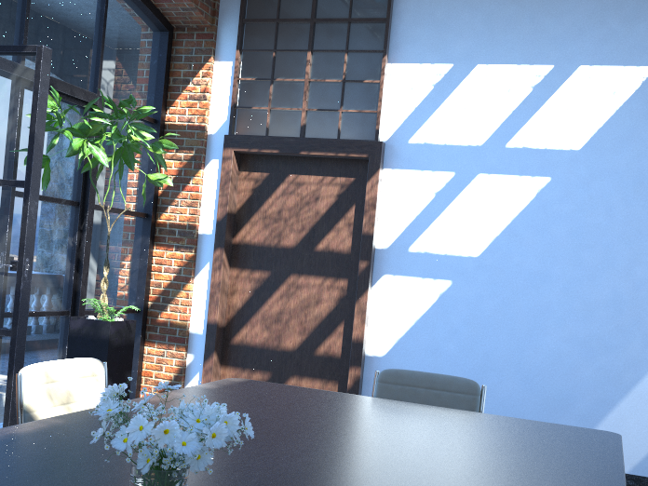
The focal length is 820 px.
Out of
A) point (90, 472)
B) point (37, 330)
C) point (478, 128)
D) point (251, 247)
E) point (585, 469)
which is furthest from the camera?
point (251, 247)

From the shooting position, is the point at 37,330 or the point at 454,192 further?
the point at 454,192

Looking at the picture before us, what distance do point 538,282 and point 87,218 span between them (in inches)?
137

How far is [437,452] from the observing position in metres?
2.72

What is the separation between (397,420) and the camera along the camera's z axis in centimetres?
325

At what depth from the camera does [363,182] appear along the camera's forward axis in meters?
6.79

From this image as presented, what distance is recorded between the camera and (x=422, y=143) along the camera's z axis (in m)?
6.60

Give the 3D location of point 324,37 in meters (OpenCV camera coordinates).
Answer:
(0.00, -1.69, 6.87)

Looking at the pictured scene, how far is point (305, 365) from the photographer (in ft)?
22.5

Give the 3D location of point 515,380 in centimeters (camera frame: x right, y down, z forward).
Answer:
(146, 105, 624)

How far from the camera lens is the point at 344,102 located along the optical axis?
6.78 metres

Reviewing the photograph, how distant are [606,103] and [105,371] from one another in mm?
4322

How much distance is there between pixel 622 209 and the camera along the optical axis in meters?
6.07

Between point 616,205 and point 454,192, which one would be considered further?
point 454,192

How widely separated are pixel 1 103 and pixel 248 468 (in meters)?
3.26

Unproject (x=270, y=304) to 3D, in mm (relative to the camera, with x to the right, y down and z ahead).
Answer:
(-455, 528, 7004)

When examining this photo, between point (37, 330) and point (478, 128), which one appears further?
point (478, 128)

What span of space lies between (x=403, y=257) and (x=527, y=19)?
2063 mm

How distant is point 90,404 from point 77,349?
2429mm

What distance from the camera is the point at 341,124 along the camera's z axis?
678cm

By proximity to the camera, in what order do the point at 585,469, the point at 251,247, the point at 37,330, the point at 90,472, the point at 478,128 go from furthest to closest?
the point at 251,247, the point at 478,128, the point at 37,330, the point at 585,469, the point at 90,472

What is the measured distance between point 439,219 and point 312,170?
1179mm

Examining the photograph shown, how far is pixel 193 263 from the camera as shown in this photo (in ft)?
23.5
